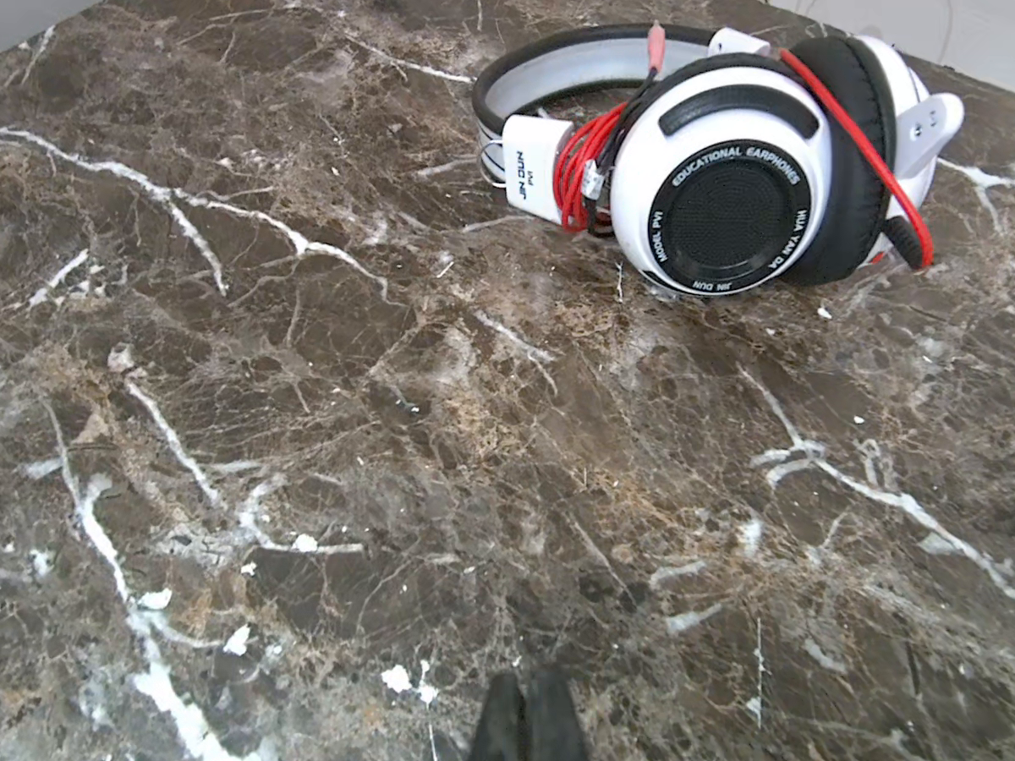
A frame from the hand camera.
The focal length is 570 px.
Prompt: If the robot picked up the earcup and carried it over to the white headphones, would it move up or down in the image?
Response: down

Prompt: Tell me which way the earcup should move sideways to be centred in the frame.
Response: left

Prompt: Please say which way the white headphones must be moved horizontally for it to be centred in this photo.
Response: left

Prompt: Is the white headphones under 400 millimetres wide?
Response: Yes

